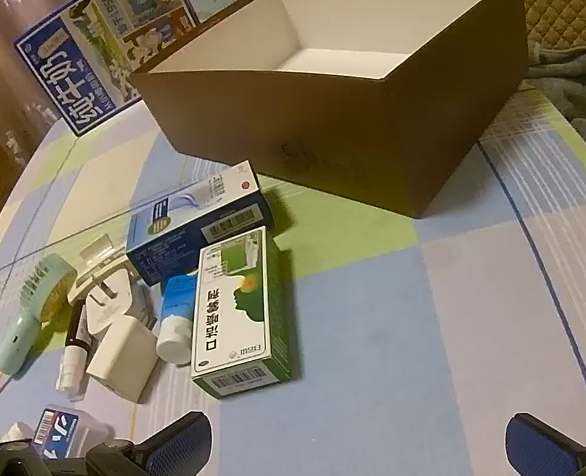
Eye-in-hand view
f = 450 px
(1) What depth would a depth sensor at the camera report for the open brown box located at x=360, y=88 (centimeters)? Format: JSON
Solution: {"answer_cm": 26.9}
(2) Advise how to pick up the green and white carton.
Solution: Grip its long sides gently to avoid crushing it.
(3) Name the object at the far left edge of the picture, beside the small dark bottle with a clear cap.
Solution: It is a light green brush with a rounded, bristled head.
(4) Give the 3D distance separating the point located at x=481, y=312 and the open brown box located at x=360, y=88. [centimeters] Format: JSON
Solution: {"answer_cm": 15.7}
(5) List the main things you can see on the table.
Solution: Open box, small cartons, tube, plug adapter, brush, small bottle
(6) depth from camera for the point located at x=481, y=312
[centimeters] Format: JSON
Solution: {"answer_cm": 25.9}
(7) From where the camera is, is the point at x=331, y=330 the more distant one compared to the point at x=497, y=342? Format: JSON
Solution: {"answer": true}
